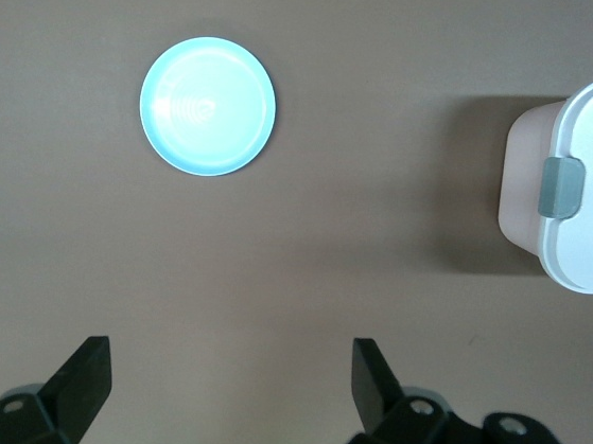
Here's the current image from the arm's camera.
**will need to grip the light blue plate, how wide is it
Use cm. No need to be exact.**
roughly 18 cm

